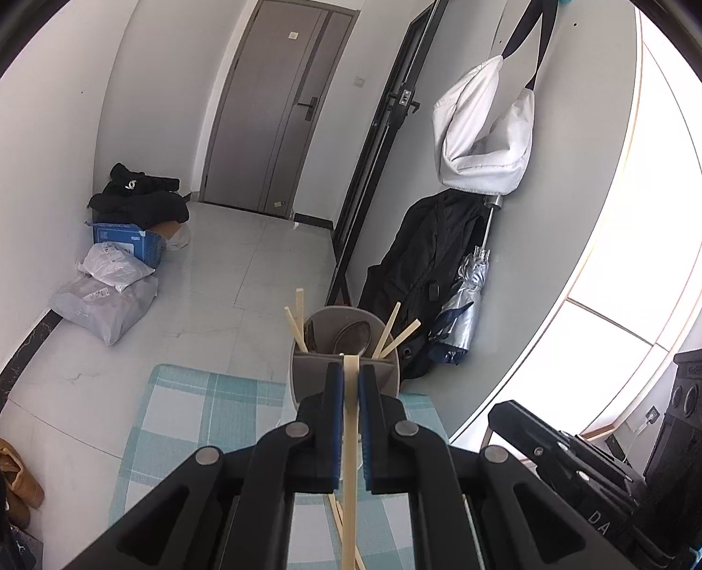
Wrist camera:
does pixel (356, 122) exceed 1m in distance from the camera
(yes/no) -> Yes.
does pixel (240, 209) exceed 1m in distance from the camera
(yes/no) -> Yes.
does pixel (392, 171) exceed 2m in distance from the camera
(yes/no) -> No.
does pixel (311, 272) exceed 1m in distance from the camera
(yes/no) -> Yes.
